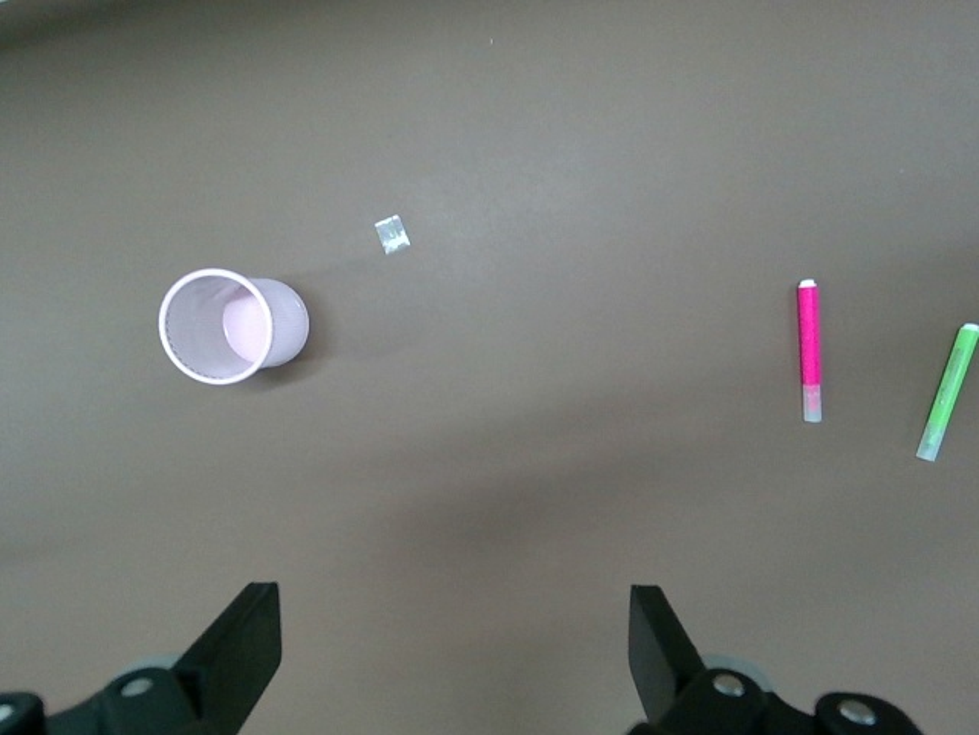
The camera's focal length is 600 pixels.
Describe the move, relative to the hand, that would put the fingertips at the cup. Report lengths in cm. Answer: left: 23.0 centimeters; up: 7.3 centimeters; forward: 37.8 centimeters
